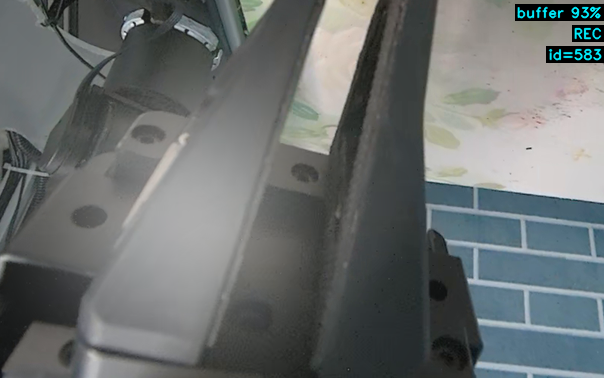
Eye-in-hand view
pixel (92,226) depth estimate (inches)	5
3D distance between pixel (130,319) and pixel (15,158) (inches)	27
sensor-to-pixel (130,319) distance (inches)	3
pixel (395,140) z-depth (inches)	3
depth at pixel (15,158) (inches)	28
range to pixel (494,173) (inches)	22
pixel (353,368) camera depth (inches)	3
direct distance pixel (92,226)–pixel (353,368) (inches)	2
